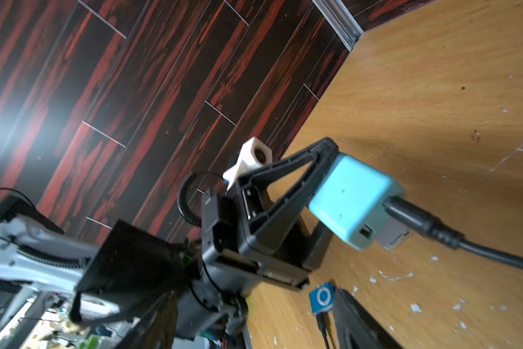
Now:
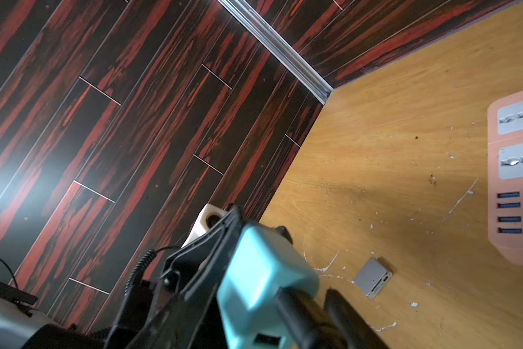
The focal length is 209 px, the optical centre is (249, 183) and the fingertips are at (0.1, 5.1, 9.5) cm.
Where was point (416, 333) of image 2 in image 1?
[432, 283]
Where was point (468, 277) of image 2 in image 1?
[501, 235]
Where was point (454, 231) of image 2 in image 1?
[492, 190]
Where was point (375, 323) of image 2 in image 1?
[389, 273]
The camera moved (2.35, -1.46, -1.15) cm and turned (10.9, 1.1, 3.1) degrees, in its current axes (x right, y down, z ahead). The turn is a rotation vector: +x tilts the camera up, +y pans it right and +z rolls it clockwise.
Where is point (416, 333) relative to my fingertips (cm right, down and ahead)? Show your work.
Match in image 1: (432, 283)
Lens distortion: small
With the camera's turn undone = (432, 283) rotated by (-10.9, -1.1, -3.1) degrees = (452, 323)
Disparity in x = 452 - 416 = 36 px
Pixels from centre = 452 - 249 = 203 px
Depth = (focal length * move right - pixels from centre * move ahead) / disparity = (209 * 2.35 - 203 * (-1.15)) / 36 = (491.15 - (-233.45)) / 36 = 724.6 / 36 = 20.1 cm
Right of the camera ≈ 16.1 cm
Down from the camera ≈ 13.5 cm
From the fingertips = (right, down, depth) - fingertips = (16.1, 13.5, 20.1) - (0.1, 5.1, 9.5) = (16.0, 8.4, 10.6) cm
Would closing now pinch that exact spot? no
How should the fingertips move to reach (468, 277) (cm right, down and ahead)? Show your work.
Match in image 1: (501, 235)
Lens distortion: small
With the camera's turn undone = (501, 235) rotated by (-10.9, -1.1, -3.1) degrees = (510, 263)
Disparity in x = 510 - 468 = 42 px
Pixels from centre = 510 - 249 = 261 px
Depth = (focal length * move right - pixels from centre * move ahead) / disparity = (209 * 2.35 - 261 * (-1.15)) / 42 = (491.15 - (-300.15)) / 42 = 791.3 / 42 = 18.8 cm
Right of the camera ≈ 19.8 cm
Down from the camera ≈ 7.9 cm
From the fingertips = (right, down, depth) - fingertips = (19.8, 7.9, 18.8) - (0.1, 5.1, 9.5) = (19.7, 2.8, 9.3) cm
Would closing now pinch that exact spot? no
